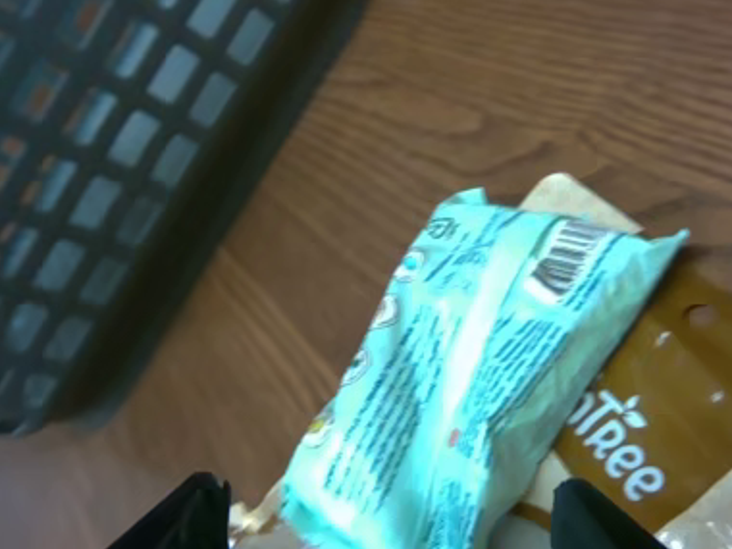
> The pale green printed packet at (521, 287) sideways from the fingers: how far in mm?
30 mm right
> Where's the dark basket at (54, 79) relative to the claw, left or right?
Left
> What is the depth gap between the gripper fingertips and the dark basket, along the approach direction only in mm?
~204 mm
